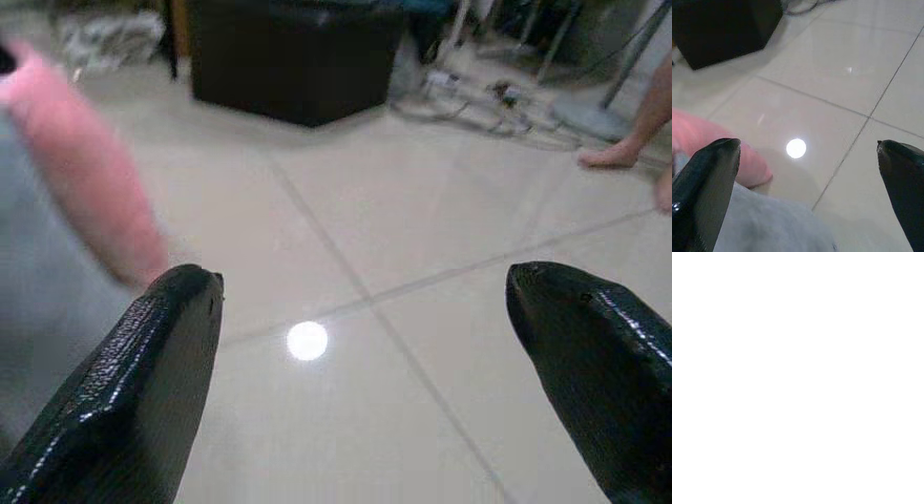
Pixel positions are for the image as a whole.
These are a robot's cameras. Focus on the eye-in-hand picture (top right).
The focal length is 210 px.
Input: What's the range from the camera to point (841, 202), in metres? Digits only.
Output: 0.558
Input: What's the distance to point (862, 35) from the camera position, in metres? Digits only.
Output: 0.928
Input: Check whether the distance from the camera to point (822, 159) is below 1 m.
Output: Yes
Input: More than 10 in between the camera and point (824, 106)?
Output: Yes
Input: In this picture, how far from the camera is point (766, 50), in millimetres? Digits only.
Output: 975
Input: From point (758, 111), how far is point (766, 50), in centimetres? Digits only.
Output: 35.0
